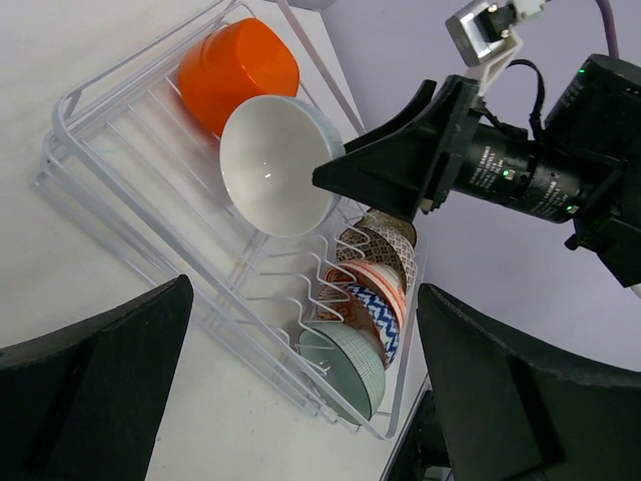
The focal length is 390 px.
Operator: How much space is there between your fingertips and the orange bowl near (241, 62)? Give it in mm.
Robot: Looks like 289 millimeters.
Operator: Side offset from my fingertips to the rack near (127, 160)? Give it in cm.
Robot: About 17.2 centimeters to the left, I think.
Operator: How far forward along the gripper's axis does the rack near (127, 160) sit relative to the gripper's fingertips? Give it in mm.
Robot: Approximately 202 millimeters.
